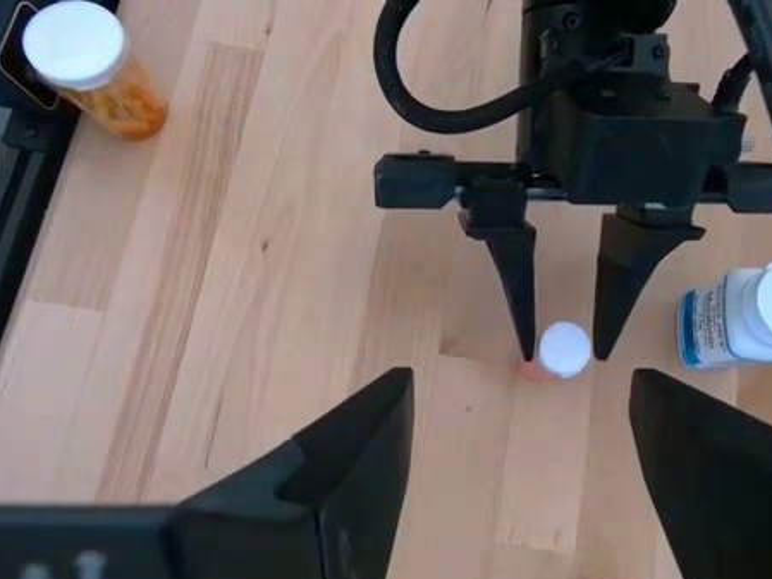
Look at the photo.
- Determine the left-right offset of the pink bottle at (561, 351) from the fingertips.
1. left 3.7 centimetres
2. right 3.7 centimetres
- 2
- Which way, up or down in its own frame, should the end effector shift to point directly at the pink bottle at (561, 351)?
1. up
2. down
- 2
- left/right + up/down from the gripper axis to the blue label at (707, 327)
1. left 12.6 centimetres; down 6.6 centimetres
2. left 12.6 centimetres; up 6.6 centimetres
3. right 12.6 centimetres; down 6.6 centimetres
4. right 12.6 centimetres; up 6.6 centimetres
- 3
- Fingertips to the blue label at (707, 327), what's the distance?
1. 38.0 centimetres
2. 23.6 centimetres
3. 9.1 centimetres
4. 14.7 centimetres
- 2
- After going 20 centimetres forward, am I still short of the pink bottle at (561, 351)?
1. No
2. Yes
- 1
